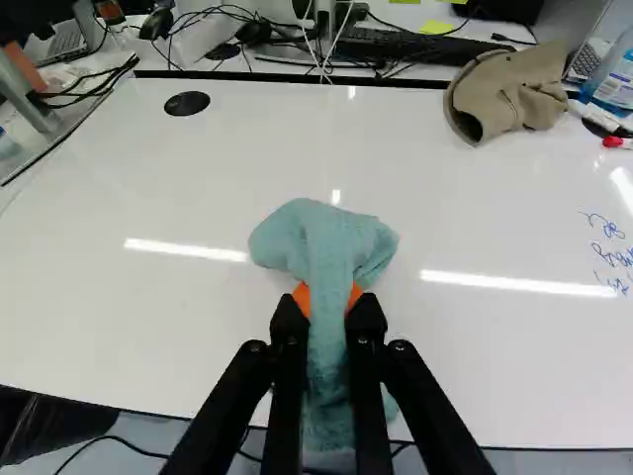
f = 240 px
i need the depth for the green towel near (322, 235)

5.9 inches.

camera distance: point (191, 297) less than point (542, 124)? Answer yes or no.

Yes.

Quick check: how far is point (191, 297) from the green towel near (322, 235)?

8.2 inches.

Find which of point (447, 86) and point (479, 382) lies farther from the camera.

Point (447, 86).

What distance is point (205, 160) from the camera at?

15.2 inches.

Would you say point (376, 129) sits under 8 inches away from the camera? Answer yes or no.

No.

